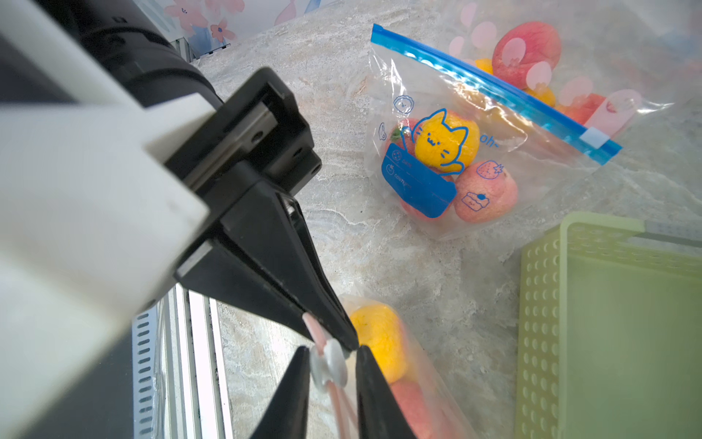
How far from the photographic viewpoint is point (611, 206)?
30.9 cm

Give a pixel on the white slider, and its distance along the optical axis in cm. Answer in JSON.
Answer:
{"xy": [328, 366], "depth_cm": 9.3}

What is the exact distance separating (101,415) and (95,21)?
0.443 m

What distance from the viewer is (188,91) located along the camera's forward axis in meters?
0.102

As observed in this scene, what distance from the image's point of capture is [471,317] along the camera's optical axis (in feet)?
0.972

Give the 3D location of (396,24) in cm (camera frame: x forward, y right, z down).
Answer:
(43.9, 11.0, -32.5)

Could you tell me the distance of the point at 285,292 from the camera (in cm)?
9.9

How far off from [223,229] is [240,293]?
0.078 ft

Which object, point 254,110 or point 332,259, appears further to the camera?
point 332,259

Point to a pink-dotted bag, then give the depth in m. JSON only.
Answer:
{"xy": [569, 87], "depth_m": 0.247}

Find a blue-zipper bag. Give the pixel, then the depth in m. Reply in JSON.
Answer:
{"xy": [505, 152], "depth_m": 0.223}

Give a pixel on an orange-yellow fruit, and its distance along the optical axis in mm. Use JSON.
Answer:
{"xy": [444, 141], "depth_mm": 253}

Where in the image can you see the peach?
(408, 406)

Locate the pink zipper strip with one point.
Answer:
(340, 403)

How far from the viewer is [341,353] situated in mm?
97

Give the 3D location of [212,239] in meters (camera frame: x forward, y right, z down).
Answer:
(0.088, -0.044, 0.007)

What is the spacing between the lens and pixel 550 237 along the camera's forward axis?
0.251 meters

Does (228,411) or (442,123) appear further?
(228,411)

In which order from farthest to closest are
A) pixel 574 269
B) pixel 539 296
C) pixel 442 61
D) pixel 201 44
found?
pixel 201 44 → pixel 574 269 → pixel 539 296 → pixel 442 61

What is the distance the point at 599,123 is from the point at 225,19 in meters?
0.644

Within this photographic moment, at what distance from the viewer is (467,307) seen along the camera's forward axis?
0.300m

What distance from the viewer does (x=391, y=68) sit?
0.265 metres

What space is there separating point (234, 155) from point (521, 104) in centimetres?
23.5
